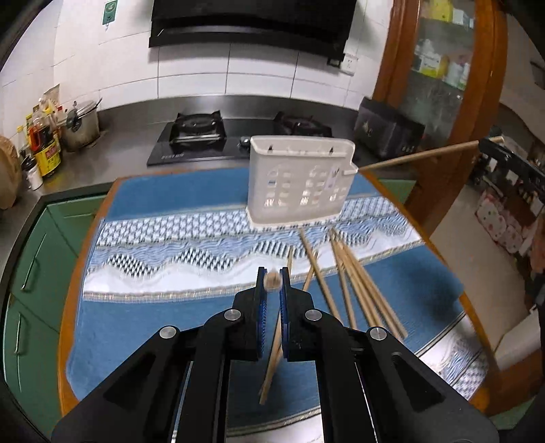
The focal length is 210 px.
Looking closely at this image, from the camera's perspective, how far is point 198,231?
34.4 centimetres

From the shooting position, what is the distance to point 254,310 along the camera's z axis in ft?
0.28

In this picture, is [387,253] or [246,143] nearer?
[387,253]

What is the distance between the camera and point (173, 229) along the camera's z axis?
13.26 inches

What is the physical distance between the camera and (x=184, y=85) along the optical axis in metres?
0.76

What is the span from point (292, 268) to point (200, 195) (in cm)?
24.6

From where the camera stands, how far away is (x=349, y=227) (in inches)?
15.79

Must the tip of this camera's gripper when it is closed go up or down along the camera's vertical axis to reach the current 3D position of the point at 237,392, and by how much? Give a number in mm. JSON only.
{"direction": "down", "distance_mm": 158}

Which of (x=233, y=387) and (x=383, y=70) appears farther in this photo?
(x=383, y=70)

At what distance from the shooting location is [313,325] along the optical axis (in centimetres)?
7.3

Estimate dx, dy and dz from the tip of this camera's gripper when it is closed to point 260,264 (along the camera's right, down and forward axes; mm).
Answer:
(-21, 31, 183)

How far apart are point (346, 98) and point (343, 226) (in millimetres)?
973

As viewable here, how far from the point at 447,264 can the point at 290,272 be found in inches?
15.35

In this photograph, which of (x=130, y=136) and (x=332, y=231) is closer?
(x=332, y=231)

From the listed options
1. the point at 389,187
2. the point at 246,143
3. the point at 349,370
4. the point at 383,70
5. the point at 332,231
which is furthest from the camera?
the point at 383,70

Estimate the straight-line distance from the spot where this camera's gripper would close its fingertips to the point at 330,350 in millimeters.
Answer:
74

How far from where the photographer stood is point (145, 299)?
23.5 centimetres

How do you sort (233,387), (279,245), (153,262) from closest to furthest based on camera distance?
1. (233,387)
2. (153,262)
3. (279,245)

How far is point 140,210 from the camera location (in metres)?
0.36

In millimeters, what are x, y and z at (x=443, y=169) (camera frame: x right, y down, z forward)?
(779, -236, 715)

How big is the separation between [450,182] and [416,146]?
0.24 m

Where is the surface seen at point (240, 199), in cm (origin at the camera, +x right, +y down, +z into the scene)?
(-6.9, -4.3, 42.7)

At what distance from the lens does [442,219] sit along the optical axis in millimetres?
1034

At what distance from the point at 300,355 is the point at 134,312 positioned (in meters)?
0.26

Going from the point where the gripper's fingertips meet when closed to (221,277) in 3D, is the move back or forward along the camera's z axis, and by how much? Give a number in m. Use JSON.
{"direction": "forward", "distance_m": 0.155}

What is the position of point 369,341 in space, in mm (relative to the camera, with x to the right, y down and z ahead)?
(34, 44, 61)

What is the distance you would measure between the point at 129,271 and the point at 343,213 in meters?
0.42
